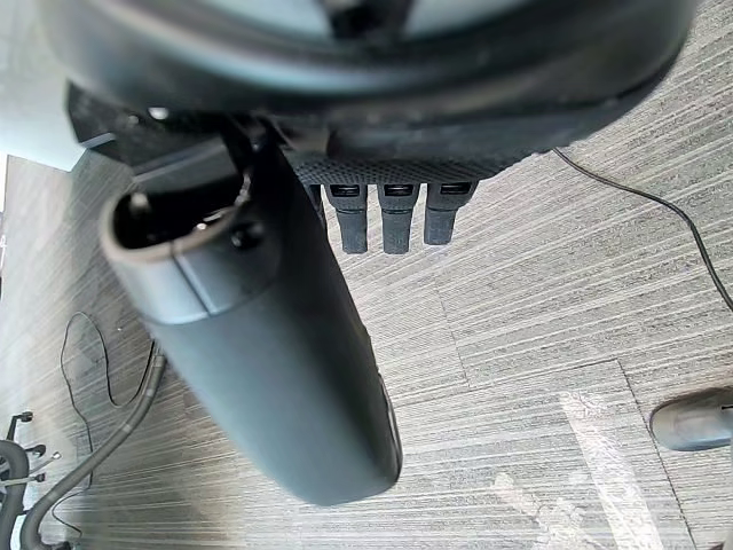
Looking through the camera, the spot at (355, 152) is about 2.7 inches away.
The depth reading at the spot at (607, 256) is 21.9 inches.
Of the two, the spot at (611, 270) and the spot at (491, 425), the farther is the spot at (491, 425).
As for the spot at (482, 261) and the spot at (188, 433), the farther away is the spot at (188, 433).
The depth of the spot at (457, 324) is 27.2 inches.
